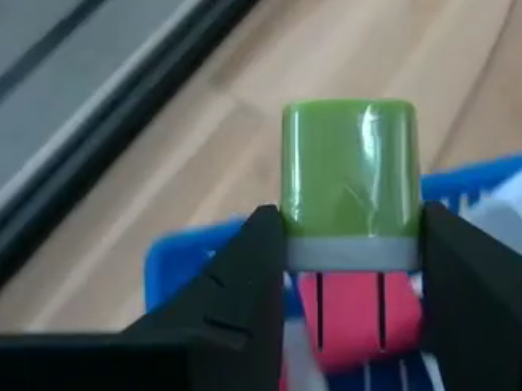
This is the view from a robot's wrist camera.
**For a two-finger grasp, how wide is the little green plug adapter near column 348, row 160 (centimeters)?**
I'd estimate 2.6 cm.

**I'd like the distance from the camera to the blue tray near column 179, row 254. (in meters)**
It's about 0.165 m away.

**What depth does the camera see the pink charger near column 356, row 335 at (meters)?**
Roughly 0.162 m from the viewpoint.

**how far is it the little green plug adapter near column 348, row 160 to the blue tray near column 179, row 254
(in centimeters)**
approx 9.2 cm

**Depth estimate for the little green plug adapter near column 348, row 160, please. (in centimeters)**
I'd estimate 9.5 cm.

